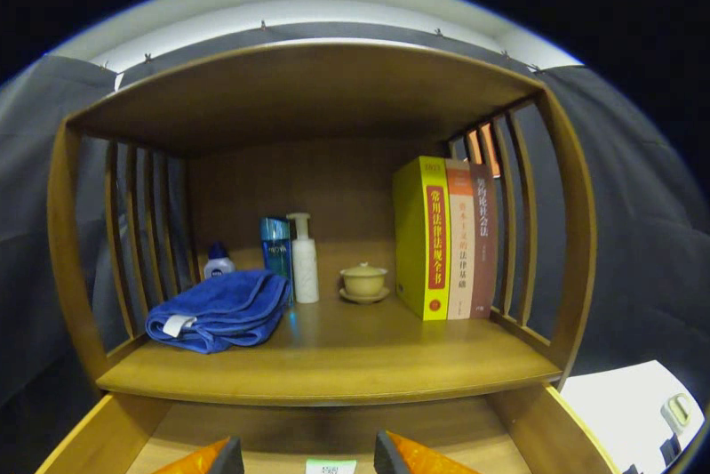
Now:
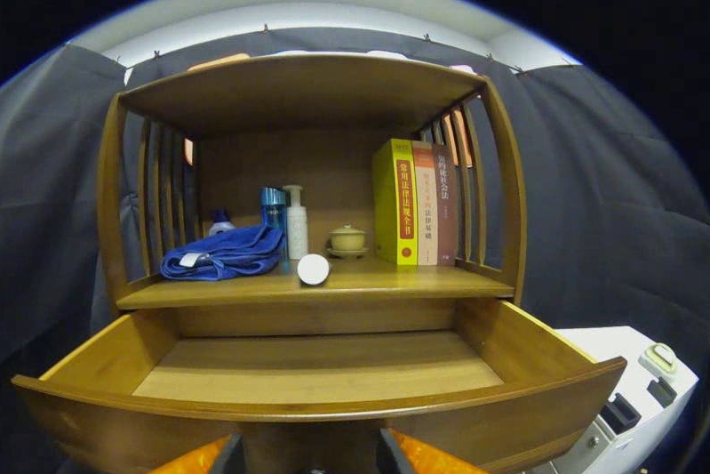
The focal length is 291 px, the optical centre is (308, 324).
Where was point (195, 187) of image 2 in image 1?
[185, 214]
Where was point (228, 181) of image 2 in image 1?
[224, 207]
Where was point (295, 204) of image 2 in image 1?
[302, 237]
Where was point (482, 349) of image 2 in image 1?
[513, 427]
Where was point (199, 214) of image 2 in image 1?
[192, 247]
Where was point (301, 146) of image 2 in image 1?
[308, 161]
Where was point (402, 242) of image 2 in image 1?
[430, 293]
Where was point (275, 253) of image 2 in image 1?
[275, 313]
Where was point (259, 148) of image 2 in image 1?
[258, 164]
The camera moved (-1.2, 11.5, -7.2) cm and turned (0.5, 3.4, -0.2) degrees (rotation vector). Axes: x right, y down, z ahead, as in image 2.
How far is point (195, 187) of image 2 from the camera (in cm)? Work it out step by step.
In image 1: (185, 214)
Lens distortion: too large to triangulate
Depth ≈ 55.5 cm
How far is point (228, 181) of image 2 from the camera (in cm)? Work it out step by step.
In image 1: (224, 207)
Lens distortion: too large to triangulate
Depth ≈ 57.7 cm
